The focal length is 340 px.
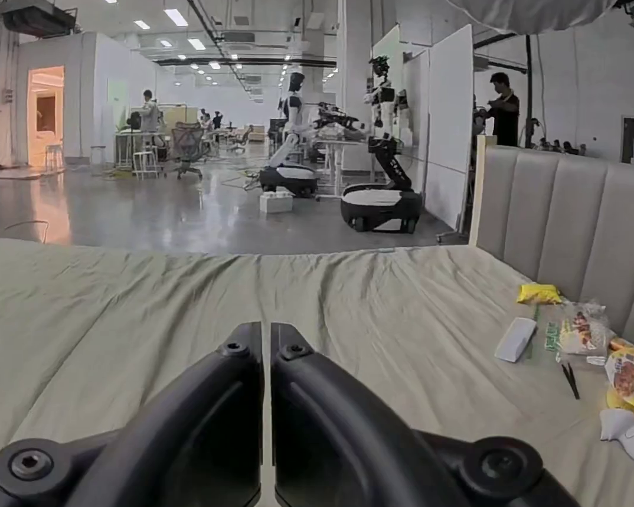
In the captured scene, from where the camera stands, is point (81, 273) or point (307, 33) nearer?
point (81, 273)

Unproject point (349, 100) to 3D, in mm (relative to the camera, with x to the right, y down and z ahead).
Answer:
(629, -2629, 5401)

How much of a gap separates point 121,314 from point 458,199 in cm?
269.9

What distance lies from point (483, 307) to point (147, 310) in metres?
0.741

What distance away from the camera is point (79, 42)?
477.0cm

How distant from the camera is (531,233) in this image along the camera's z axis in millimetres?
835

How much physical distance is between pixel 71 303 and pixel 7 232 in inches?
108.18

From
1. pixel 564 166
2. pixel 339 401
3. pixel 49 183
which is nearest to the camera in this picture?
pixel 339 401

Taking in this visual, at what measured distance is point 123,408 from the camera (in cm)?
39.1

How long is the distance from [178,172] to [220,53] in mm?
3231

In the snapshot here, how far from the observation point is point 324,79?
21.428ft

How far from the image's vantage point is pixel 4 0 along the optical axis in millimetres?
3134

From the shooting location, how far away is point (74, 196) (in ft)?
11.904

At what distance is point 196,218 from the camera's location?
316.7 centimetres

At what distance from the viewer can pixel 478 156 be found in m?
1.053

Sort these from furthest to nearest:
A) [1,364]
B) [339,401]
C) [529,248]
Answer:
[529,248], [1,364], [339,401]

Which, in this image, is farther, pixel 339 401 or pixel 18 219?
pixel 18 219

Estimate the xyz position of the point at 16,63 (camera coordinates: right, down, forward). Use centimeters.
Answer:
(-660.7, -389.3, 443.9)

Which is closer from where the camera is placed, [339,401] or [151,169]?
[339,401]

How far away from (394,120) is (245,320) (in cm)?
245.5

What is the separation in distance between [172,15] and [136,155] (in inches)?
144.74

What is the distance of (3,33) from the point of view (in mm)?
3704

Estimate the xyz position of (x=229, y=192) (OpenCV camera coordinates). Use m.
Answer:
(-1.177, -0.812, 4.344)
